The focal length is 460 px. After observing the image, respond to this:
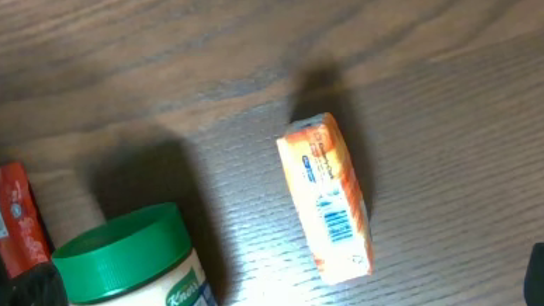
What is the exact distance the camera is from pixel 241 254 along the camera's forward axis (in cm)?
27.4

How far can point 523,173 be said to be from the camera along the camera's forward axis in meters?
0.250

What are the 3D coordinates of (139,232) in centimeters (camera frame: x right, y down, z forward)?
(-6.2, 3.7, 21.8)

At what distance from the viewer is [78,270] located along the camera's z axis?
0.713 feet

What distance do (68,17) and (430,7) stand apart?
0.202 m

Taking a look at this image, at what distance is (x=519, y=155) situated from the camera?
0.248m

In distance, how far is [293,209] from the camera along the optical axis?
26.6 cm

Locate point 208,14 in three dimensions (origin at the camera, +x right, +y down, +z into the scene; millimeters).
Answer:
(-35, -77, 250)

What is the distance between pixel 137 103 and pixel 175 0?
0.204 ft

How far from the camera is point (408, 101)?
24.9 cm

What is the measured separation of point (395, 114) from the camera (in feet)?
0.822

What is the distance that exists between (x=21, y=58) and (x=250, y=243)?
0.563 ft

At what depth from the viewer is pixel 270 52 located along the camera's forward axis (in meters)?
0.251

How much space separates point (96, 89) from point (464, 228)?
226mm

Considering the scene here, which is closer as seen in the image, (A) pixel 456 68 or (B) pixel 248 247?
(A) pixel 456 68

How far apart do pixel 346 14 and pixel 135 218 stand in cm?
15.8

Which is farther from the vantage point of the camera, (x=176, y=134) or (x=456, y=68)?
(x=176, y=134)

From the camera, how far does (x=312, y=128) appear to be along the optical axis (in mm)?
207

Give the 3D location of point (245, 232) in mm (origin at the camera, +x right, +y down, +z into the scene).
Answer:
(-15, 46, 271)

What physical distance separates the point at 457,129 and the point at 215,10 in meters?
0.149
